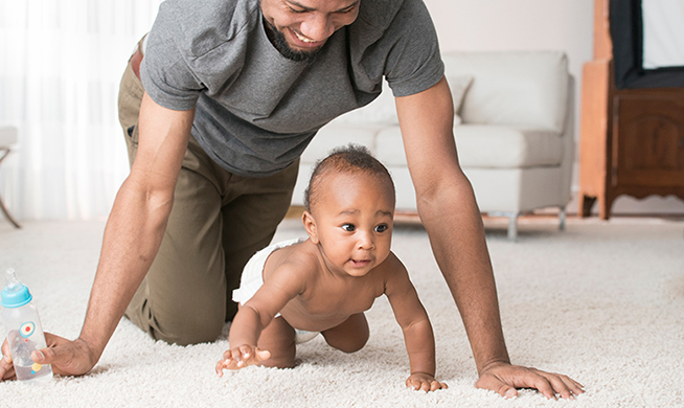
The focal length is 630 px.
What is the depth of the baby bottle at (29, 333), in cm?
99.8
